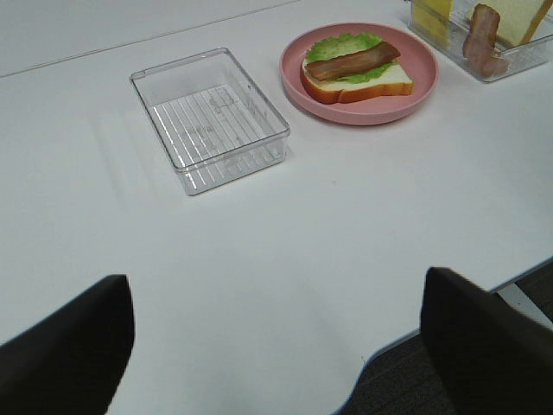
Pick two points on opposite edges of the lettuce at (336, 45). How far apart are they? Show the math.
Physical size ≈ 10.4 cm
Endpoints: (307, 53), (376, 35)
Size in the image = √((376 - 307)² + (53 - 35)²) = 71 px
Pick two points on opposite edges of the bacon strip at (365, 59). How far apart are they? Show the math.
Physical size ≈ 12.7 cm
Endpoints: (311, 75), (397, 50)
Size in the image = √((397 - 311)² + (75 - 50)²) = 90 px
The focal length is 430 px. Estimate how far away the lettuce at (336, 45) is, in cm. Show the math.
Depth = focal length · physical size / size in the image = 430 · 10.4 / 71 = 63.0 cm
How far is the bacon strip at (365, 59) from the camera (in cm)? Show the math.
Depth = focal length · physical size / size in the image = 430 · 12.7 / 90 = 60.7 cm
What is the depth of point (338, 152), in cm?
50.7
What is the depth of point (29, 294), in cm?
39.4
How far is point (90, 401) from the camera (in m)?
0.095
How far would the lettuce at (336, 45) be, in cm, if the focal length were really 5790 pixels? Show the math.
Depth = focal length · physical size / size in the image = 5790 · 10.4 / 71 = 848.1 cm
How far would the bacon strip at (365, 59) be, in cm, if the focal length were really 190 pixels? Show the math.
Depth = focal length · physical size / size in the image = 190 · 12.7 / 90 = 26.8 cm
